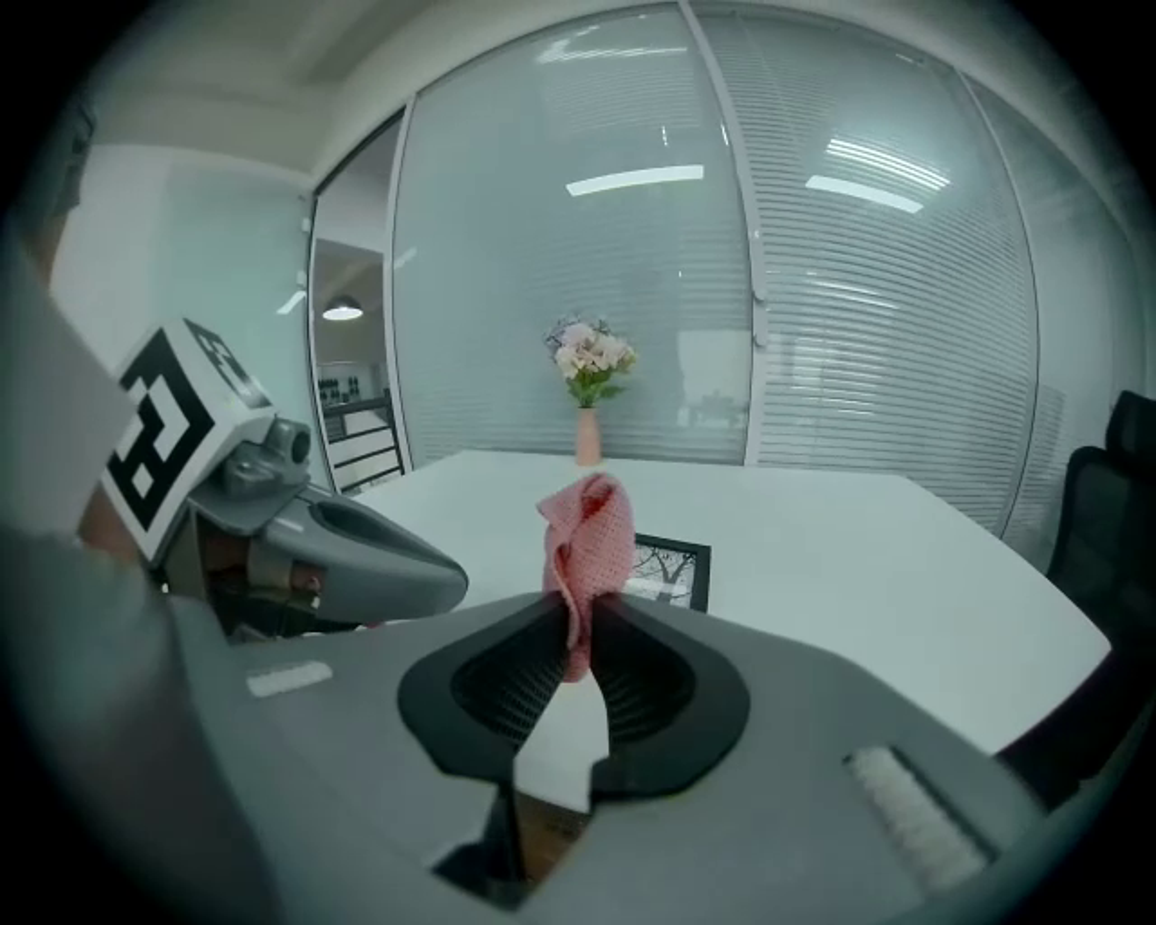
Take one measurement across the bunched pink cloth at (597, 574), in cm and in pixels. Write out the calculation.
Physical size ≈ 3.5 cm
Edge pixels: (545, 579), (631, 572)
Size in pixels = √((631 − 545)² + (579 − 572)²) = 86 px
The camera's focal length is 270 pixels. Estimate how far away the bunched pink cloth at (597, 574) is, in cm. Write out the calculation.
Distance from the camera = focal length × physical size / size in pixels = 270 × 3.5 / 86 = 11.0 cm
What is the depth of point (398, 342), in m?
0.80
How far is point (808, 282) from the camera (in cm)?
41.7
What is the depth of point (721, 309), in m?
0.50
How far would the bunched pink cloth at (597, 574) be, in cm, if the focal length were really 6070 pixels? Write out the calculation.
Distance from the camera = focal length × physical size / size in pixels = 6070 × 3.5 / 86 = 247.0 cm
